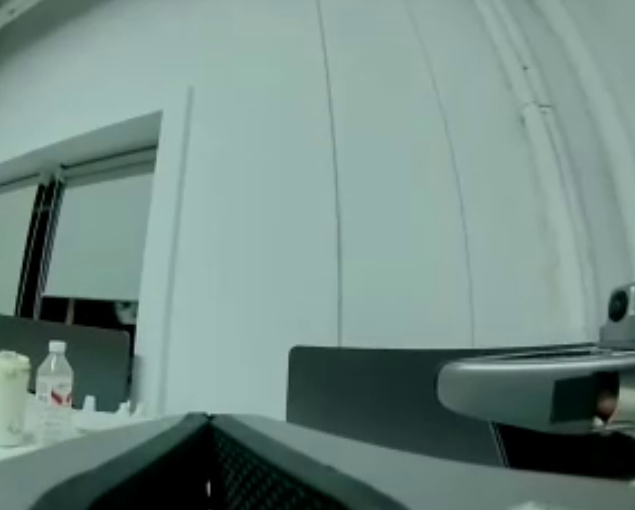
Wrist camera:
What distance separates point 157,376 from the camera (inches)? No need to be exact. ~32 in.
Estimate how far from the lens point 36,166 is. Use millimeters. ~1259 mm.
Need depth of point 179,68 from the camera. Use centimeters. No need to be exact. ~112 cm.
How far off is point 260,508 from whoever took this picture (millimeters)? ~78 mm.
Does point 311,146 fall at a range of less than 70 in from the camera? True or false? True.
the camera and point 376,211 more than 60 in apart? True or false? False.
